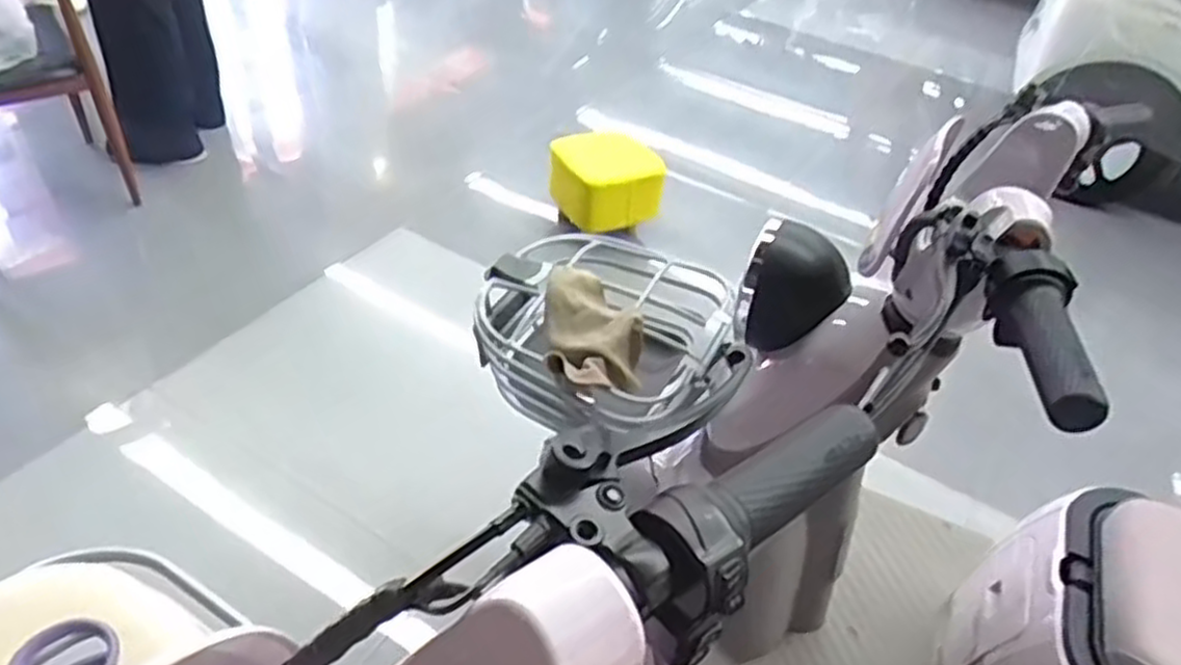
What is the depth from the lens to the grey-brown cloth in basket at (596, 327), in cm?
102.4
